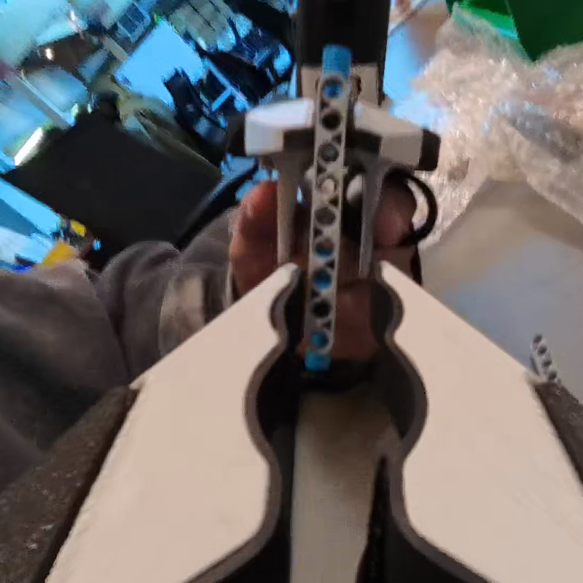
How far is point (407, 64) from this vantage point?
2.573 ft

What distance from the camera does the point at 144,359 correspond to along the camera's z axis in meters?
0.406

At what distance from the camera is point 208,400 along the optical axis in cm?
9.2

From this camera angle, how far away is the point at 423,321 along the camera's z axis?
0.357ft

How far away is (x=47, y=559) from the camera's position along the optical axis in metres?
0.069

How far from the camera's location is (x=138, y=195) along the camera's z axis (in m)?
1.386

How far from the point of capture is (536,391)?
0.291 feet

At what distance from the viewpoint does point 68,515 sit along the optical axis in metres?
0.075
